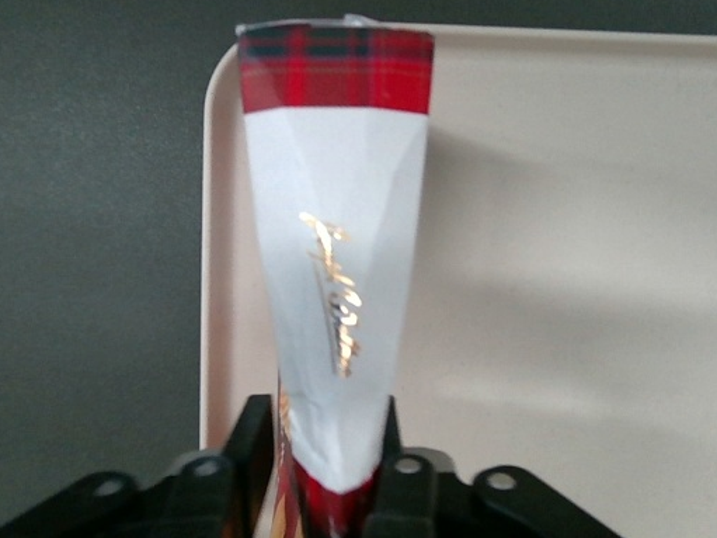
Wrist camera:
Aiming the tool tip at the cream-white tray at (604, 322) without moving forward requires 0.11 m to the right and 0.01 m up.
Projected onto the approach axis, the distance from the fingertips to the cream-white tray at (604, 322) comes to 0.06 m.
The gripper is lined up with the red cookie box at (336, 253) once it moves 0.01 m to the right and 0.06 m up.
